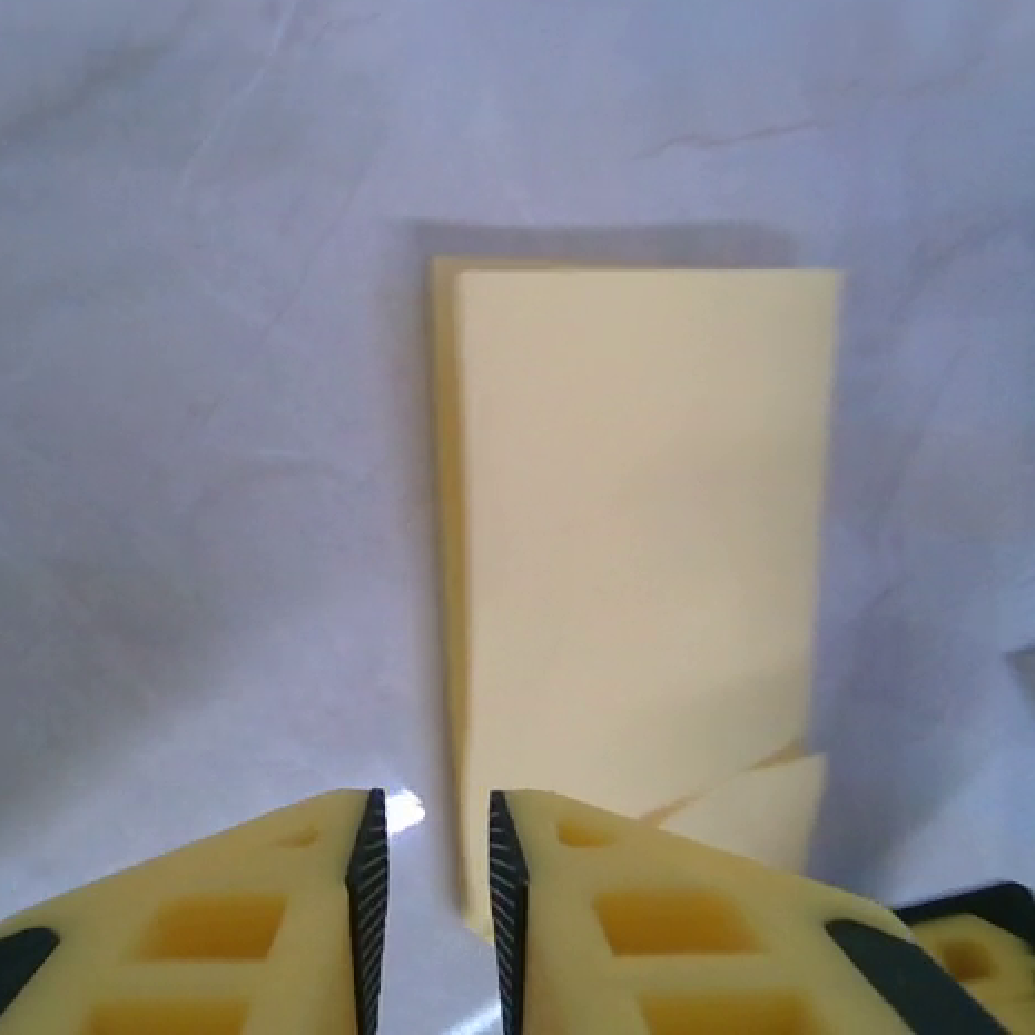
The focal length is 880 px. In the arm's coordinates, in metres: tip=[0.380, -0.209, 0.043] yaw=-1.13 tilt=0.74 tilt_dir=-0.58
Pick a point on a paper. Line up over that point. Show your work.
Paper: at (644, 526)
Where the gripper would land: (293, 748)
Error right in the picture ≈ 0.069 m
Error up in the picture ≈ 0.025 m
Picture right, in the arm's axes = (cos(yaw), sin(yaw)) = (cos(-1.13), sin(-1.13)) = (0.427, -0.904)
Picture up, in the arm's axes = (-sin(yaw), cos(yaw)) = (0.904, 0.427)
Move = error right × picture right + error up × picture up = 0.069 × (0.427, -0.904) + 0.025 × (0.904, 0.427) = (0.052, -0.052) m
Goal = tip + move = (0.380, -0.209) + (0.052, -0.052) = (0.432, -0.261) m
Distance to move = √(0.052² + (-0.052)²) = 0.074 m
Lined up to begin with (within 0.02 m)? 0.074 ≥ 0.02, so no
